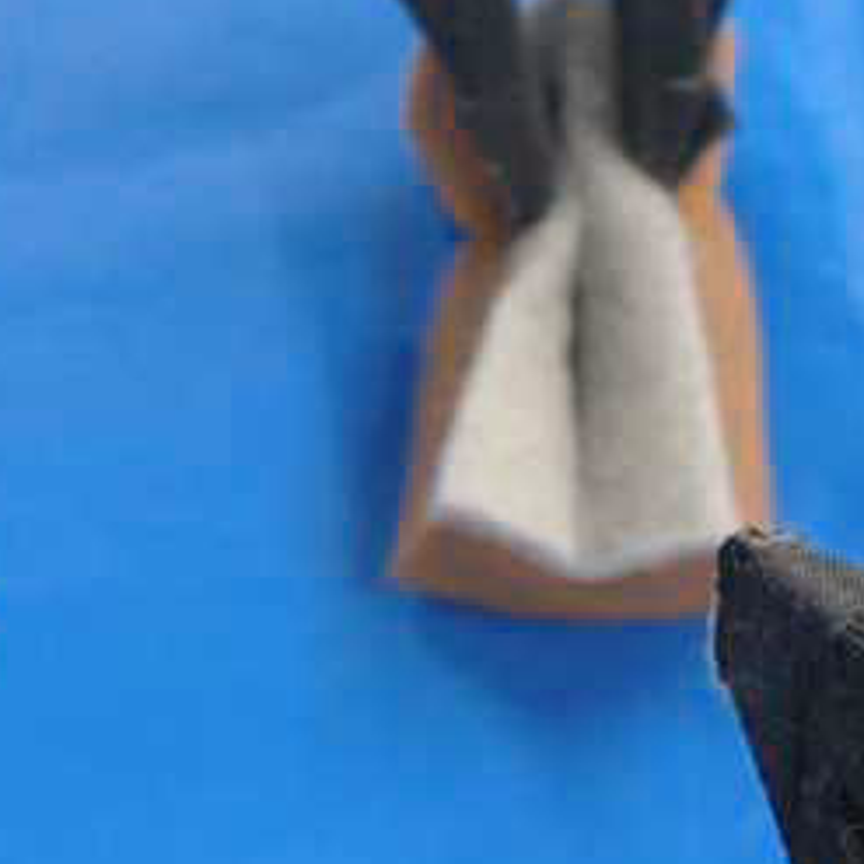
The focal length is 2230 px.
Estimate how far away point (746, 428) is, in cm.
32.2
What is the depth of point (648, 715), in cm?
34.8
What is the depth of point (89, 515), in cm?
37.7
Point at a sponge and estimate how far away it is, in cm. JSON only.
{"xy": [589, 432], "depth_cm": 31.8}
